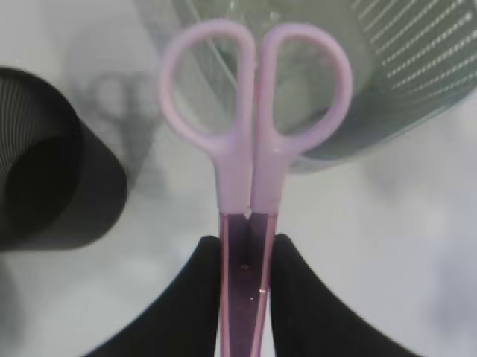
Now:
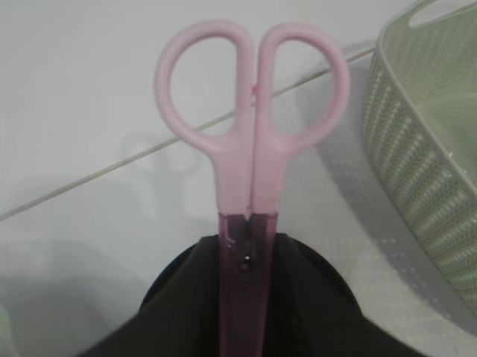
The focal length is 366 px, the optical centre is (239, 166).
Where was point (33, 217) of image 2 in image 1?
out of view
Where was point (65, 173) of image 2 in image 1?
out of view
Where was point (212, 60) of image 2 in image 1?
out of view
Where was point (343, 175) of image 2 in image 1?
[158, 27]
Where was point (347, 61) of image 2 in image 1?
out of view
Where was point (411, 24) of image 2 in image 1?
out of view
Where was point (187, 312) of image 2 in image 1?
on the gripper
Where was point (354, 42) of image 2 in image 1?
out of view
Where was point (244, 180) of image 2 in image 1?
moved
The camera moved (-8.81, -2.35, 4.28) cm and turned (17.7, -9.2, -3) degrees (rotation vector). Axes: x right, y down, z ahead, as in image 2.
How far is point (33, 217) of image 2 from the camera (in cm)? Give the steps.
Match in image 1: out of view, so can't triangulate
Estimated depth ~ 25.9 cm
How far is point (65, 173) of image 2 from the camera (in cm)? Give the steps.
Match in image 1: out of view, so can't triangulate
Estimated depth ~ 27.5 cm
